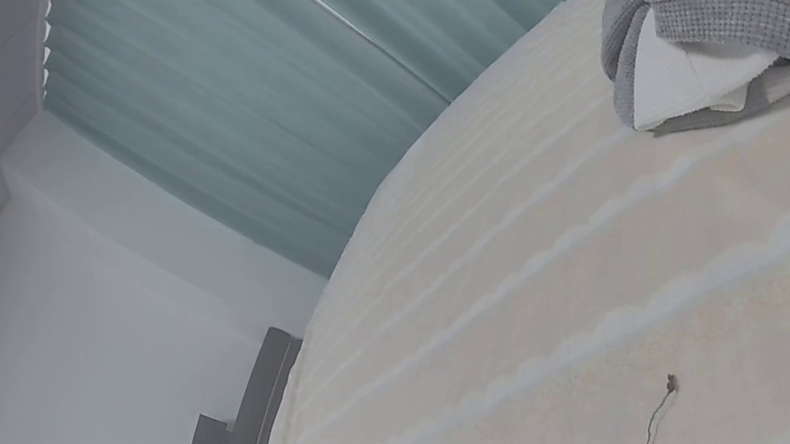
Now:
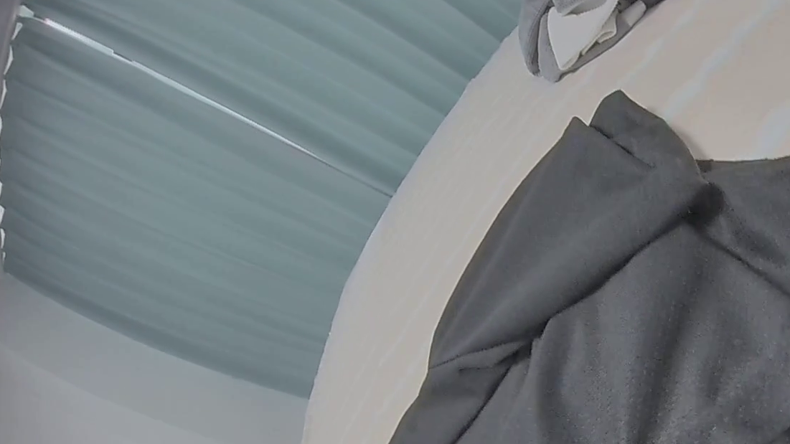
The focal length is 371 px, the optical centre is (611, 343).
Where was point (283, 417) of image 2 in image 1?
[298, 290]
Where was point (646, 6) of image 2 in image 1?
out of view
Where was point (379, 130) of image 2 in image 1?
[448, 28]
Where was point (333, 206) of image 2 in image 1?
[383, 96]
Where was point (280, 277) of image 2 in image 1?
[316, 155]
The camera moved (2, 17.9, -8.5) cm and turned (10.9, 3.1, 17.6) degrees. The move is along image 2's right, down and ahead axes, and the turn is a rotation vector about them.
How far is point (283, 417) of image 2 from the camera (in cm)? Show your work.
Same point in image 1: (298, 290)
Lens distortion: too large to triangulate
Depth by eye ≈ 193.7 cm
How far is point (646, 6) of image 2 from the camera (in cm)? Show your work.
Same point in image 1: out of view, so can't triangulate
Depth by eye ≈ 26.2 cm
